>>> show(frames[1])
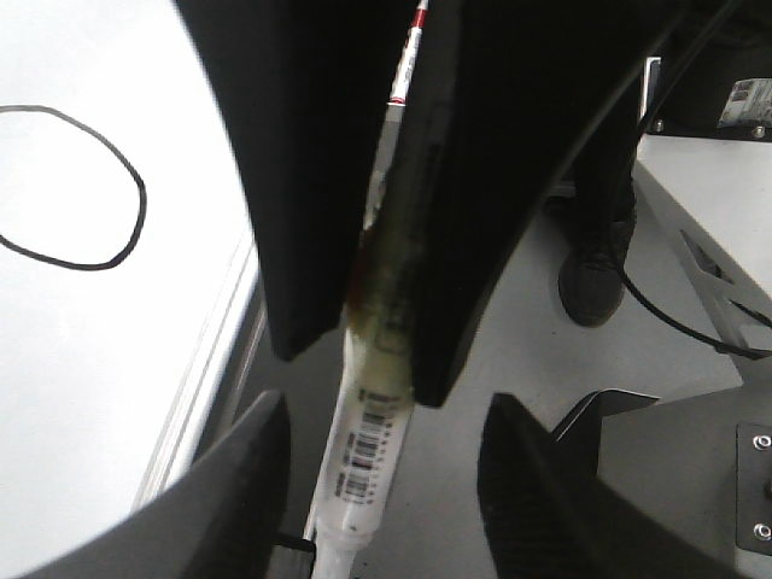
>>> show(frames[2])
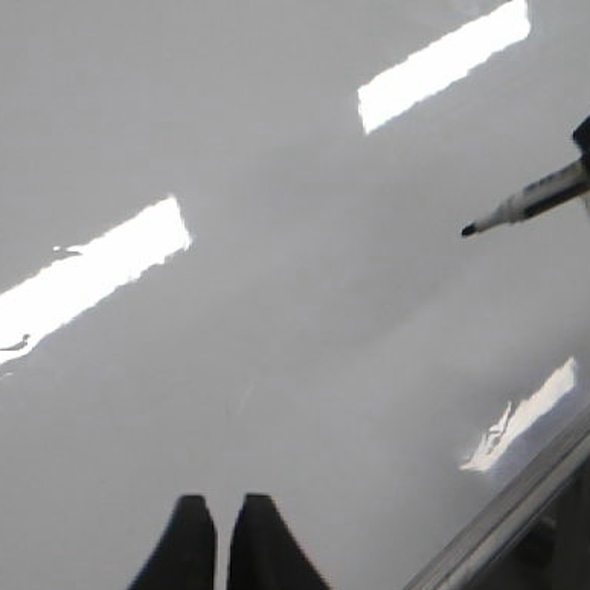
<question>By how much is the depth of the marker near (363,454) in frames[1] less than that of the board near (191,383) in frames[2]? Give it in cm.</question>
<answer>29.5 cm</answer>
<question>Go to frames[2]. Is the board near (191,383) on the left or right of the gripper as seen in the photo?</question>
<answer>left</answer>
